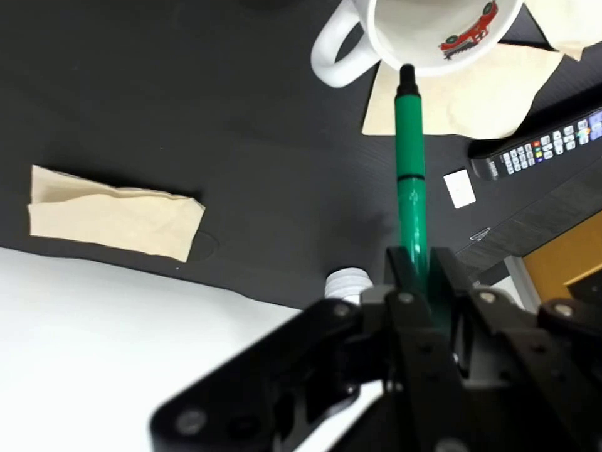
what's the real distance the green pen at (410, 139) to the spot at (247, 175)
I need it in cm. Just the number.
34.0

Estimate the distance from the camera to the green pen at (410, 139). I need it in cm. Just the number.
17.2

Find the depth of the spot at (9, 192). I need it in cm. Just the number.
48.3

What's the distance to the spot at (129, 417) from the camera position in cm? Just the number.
54.6

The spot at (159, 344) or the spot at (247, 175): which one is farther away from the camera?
spot at (159, 344)

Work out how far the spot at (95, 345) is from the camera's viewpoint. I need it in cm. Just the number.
56.1

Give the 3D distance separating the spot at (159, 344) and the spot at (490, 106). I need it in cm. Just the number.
48.4

